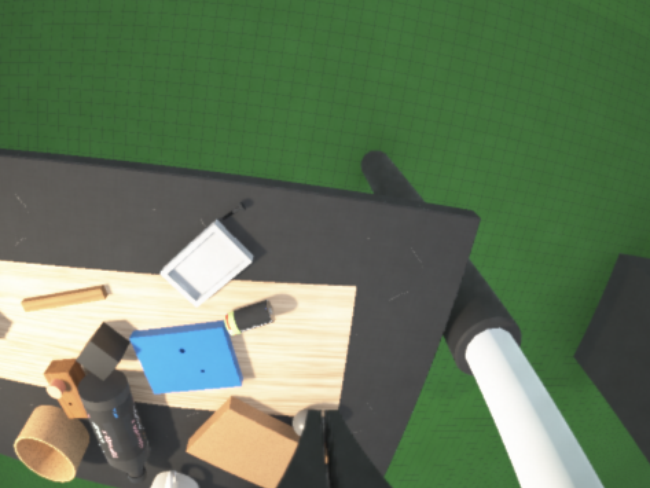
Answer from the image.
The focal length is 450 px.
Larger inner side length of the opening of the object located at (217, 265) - 7.5 centimetres
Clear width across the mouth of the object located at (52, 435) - 9.6 centimetres
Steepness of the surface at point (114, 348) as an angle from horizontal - 89°
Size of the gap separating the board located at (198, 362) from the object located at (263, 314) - 0.8 centimetres
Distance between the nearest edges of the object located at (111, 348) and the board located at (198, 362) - 1.0 centimetres
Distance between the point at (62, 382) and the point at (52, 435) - 10.0 centimetres
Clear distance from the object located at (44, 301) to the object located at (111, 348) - 3.3 centimetres
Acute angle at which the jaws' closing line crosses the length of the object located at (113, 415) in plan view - 87°
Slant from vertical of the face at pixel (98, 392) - 0°
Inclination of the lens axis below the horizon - 66°
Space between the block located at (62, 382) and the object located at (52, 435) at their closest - 3.1 centimetres
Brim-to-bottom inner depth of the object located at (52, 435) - 6.6 centimetres
